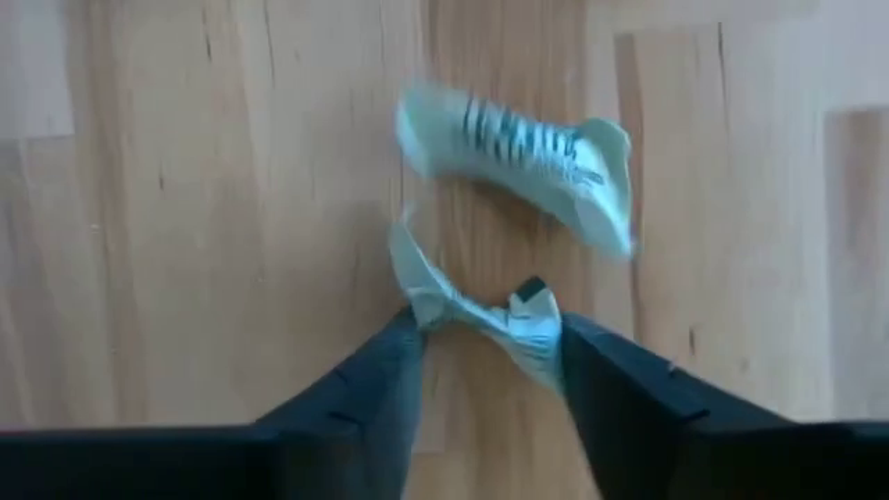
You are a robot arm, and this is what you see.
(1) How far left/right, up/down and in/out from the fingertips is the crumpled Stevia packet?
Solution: 0.6 centimeters to the left, then 1.2 centimeters up, then 1.2 centimeters back.
